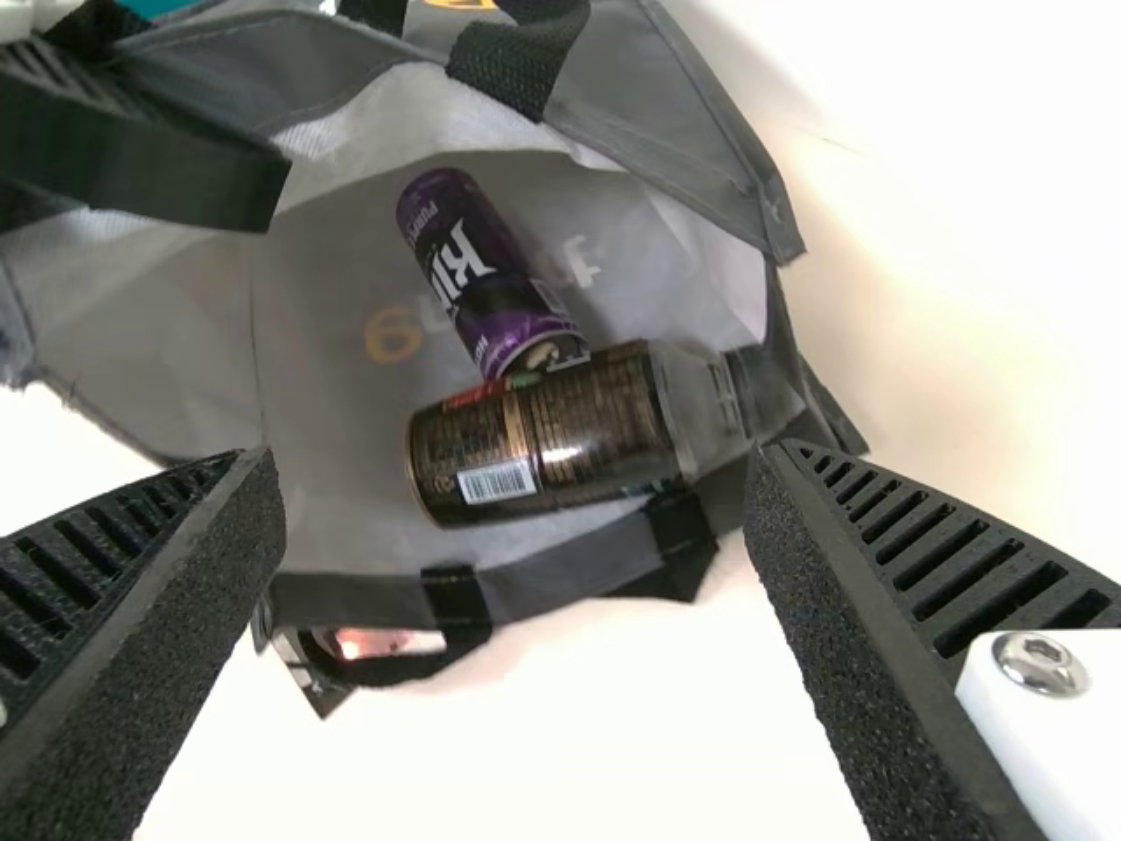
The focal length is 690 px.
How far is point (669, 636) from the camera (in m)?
0.305
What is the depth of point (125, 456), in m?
0.410
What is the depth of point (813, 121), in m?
0.429
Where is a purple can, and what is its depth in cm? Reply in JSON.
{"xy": [512, 323], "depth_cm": 33.5}
